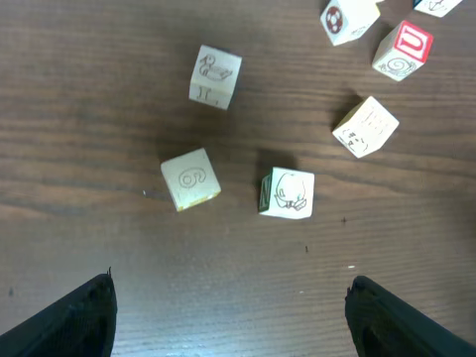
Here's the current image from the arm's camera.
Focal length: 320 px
Question: Exercise: find the lateral displacement from the fingertips to the pale block seen at <405, 46>.
Answer: Right: 13.9 cm.

Question: Exercise: find the lateral displacement from the fingertips to the inked block seen at <286, 202>.
Answer: Right: 3.6 cm.

Question: How far must you still advance to be level with the inked block seen at <286, 202>?
Answer: Approx. 11.5 cm.

